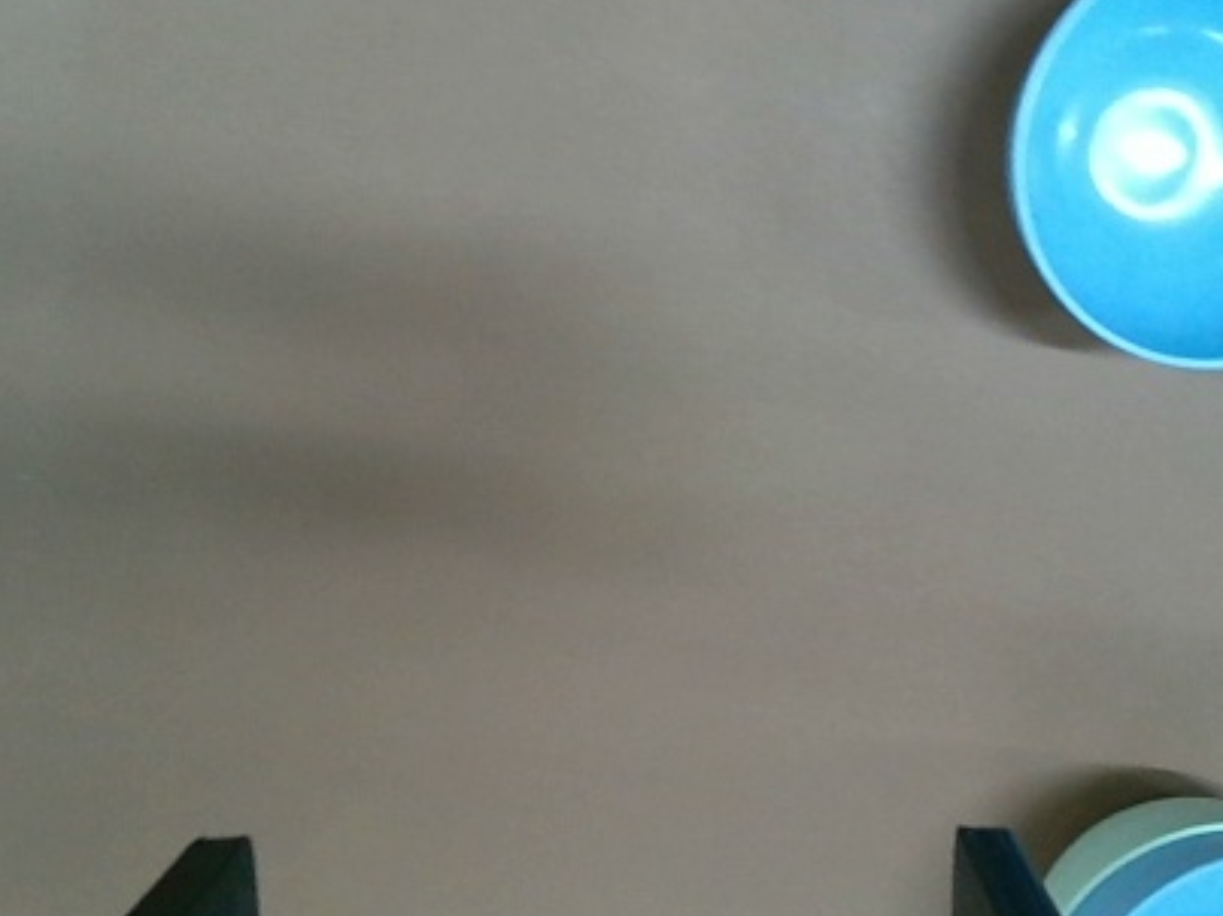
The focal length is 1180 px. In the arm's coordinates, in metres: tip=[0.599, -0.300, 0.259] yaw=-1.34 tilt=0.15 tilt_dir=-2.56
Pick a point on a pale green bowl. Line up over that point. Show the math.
Pale green bowl: at (1124, 841)
Spot straight below the gripper: (616, 415)
Offset right in the image ~ 0.180 m
Offset up in the image ~ -0.157 m
Image right, in the arm's axes = (cos(yaw), sin(yaw)) = (cos(-1.34), sin(-1.34)) = (0.229, -0.973)
Image up, in the arm's axes = (-sin(yaw), cos(yaw)) = (0.973, 0.229)
Move = offset right * image right + offset up * image up = 0.180 * (0.229, -0.973) + (-0.157) * (0.973, 0.229) = (-0.112, -0.211) m
New position = tip + move = (0.599, -0.300) + (-0.112, -0.211) = (0.487, -0.511) m
Length of the move = sqrt((-0.112)**2 + (-0.211)**2) = 0.239 m
Already lined up (within 0.02 m)? 0.239 >= 0.02, so no
